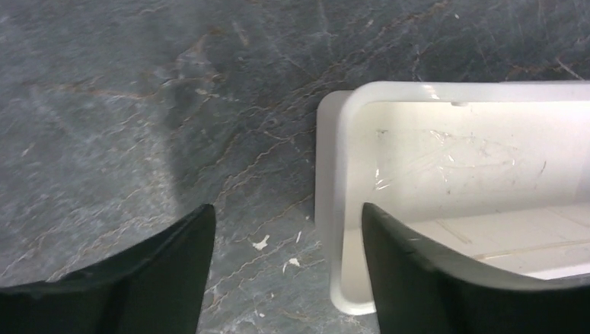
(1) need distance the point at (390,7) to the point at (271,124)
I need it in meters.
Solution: That's roughly 0.086 m.
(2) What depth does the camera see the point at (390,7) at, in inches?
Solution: It's roughly 6.7 in from the lens.
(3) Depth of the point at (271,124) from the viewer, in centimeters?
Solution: That's 17.4 cm.
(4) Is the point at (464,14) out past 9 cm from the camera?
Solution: yep
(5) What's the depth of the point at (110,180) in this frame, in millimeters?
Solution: Close to 165 mm.
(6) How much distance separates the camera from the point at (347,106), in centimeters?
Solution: Maybe 11.5 cm.
